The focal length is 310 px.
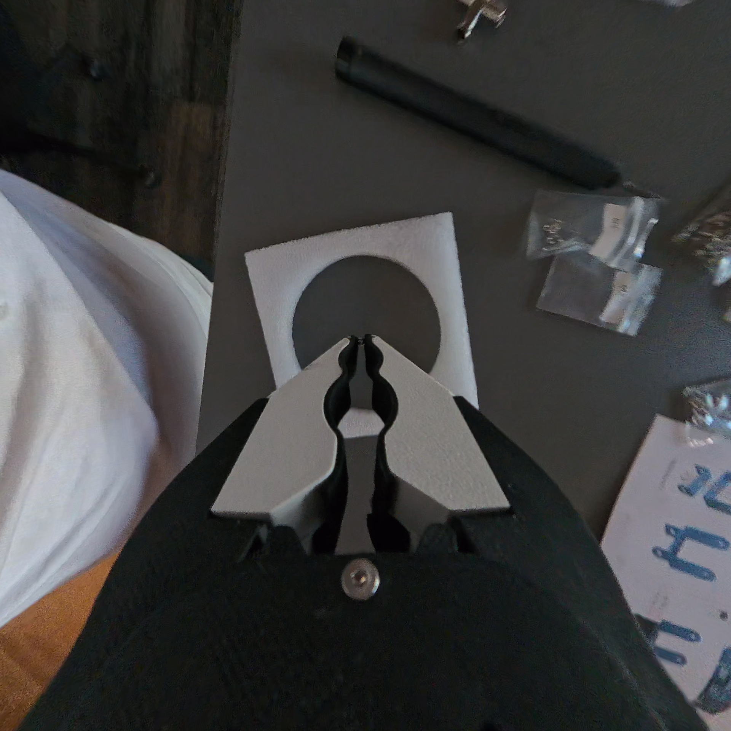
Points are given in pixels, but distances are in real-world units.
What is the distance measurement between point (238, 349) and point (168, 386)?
0.093 metres

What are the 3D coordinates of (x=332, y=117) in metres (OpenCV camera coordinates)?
(-0.018, -0.138, 0.170)

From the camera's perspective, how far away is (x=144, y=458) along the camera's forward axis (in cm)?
22.1

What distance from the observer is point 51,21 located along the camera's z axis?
1.083 meters

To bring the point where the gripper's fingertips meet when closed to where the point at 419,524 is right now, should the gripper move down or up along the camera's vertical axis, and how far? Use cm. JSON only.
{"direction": "down", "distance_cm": 4.9}

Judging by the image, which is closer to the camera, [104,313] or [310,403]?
[310,403]

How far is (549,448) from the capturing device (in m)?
0.199

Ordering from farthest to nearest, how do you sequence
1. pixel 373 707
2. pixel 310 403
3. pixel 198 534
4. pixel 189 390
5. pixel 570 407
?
1. pixel 189 390
2. pixel 570 407
3. pixel 310 403
4. pixel 198 534
5. pixel 373 707

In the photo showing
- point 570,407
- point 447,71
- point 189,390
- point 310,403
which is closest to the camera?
point 310,403

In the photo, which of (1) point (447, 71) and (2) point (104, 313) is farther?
(2) point (104, 313)

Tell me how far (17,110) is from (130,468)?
117.1cm

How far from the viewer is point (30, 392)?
156 millimetres

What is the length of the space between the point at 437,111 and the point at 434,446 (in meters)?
0.176

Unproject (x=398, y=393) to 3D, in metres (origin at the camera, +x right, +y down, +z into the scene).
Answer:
(0.011, 0.009, 0.097)

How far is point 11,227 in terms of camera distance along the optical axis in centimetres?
15.6

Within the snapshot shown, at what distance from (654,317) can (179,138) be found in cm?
151.8

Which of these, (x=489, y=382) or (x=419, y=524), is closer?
(x=419, y=524)

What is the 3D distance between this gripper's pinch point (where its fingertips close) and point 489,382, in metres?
0.092

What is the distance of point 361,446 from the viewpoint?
0.655 feet

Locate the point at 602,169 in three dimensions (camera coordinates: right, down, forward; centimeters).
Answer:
(12.4, -10.3, 16.1)

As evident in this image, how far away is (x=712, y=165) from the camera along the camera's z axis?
0.564 feet

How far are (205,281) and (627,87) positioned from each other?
0.403 meters

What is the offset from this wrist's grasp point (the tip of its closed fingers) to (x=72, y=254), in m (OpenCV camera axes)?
(-0.192, -0.060, 0.049)

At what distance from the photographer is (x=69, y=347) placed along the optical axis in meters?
0.171

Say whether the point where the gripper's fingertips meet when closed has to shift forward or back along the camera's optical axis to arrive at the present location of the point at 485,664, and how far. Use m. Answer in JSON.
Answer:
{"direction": "back", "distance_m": 0.112}

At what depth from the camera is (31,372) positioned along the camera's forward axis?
15.6 centimetres

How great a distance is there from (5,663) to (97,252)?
2.481 metres
